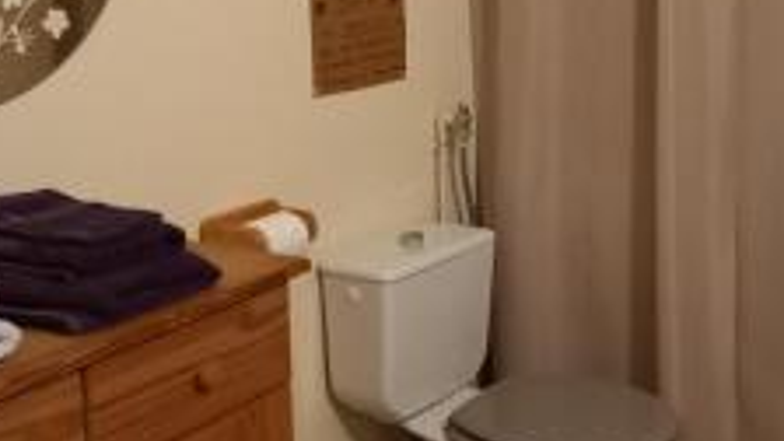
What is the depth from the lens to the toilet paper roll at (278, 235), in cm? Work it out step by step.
Edge pixels: (248, 229), (309, 229)
Real span across the line of sight ≈ 10.1 cm
Span in pixels = 309 - 248 = 61 px
Focal length ≈ 1270 px
Distance = focal length × real span / span in pixels = 1270 × 10.1 / 61 = 210.3 cm
